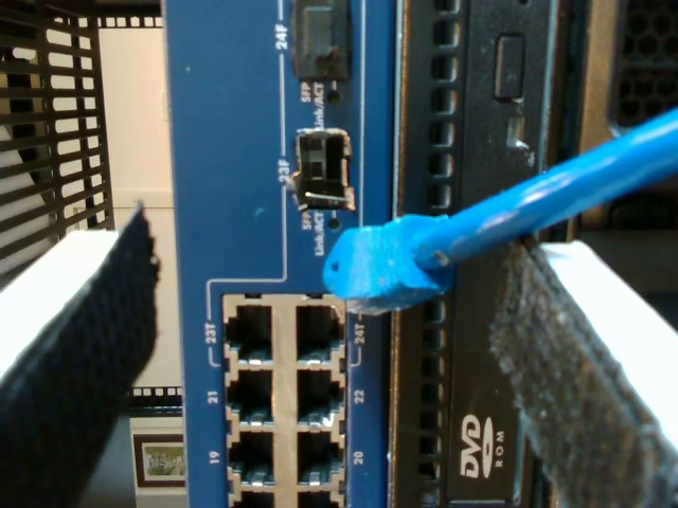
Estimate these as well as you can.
How far back from the lens is pixel 559,152? -> 12.0 cm
Which sits closer to the camera, pixel 24,91 or pixel 497,57, in this frame? -> pixel 497,57
Which is the far one, pixel 281,455 or pixel 495,60? -> pixel 281,455
